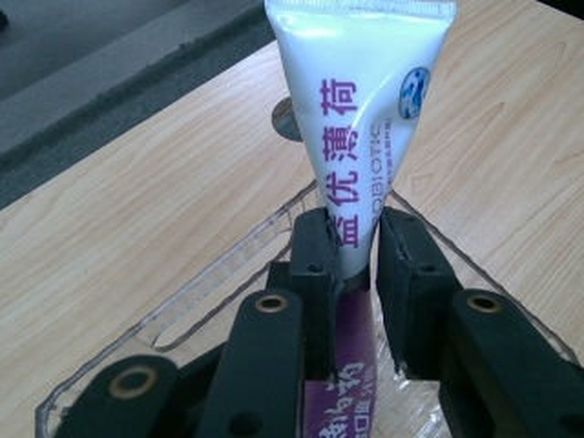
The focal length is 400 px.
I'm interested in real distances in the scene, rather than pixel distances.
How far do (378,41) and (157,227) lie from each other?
21.1 cm

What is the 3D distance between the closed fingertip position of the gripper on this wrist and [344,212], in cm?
2.6

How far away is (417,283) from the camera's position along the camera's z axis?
74 mm

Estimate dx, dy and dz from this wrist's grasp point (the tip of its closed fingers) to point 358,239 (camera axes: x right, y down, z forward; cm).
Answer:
(-0.1, -0.2, -2.2)

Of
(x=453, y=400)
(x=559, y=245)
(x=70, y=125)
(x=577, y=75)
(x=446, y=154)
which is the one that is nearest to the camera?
(x=453, y=400)

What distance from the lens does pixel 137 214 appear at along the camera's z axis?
26.1 centimetres

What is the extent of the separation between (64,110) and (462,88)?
1.204 metres

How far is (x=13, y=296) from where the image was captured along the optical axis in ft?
0.779

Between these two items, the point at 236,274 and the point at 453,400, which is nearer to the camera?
the point at 453,400

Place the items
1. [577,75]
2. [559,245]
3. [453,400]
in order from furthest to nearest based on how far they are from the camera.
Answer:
1. [577,75]
2. [559,245]
3. [453,400]

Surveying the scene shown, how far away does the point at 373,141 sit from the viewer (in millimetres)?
81

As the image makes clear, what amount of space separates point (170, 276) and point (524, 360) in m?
0.210

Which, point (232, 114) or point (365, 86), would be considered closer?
point (365, 86)

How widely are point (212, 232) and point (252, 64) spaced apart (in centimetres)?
15.9

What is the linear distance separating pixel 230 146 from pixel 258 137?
0.068 feet

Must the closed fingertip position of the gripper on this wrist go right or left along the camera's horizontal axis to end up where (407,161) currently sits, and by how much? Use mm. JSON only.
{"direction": "right", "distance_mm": 63}

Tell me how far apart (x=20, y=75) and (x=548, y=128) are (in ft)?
4.859

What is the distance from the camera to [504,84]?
0.299 metres

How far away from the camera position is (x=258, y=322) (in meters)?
0.066

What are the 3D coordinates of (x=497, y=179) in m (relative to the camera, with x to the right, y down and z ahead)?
(0.136, -0.026, 0.254)

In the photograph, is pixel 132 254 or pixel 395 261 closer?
pixel 395 261

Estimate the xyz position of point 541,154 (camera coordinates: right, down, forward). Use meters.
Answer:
(0.172, -0.045, 0.262)

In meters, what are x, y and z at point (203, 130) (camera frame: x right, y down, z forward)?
(-0.065, -0.065, 0.295)

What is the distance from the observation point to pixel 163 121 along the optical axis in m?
0.302

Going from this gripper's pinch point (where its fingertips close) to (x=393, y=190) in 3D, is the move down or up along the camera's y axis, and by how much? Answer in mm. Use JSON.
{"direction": "up", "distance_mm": 25}

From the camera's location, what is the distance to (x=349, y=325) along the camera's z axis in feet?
0.307

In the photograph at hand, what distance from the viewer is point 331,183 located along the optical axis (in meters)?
0.086
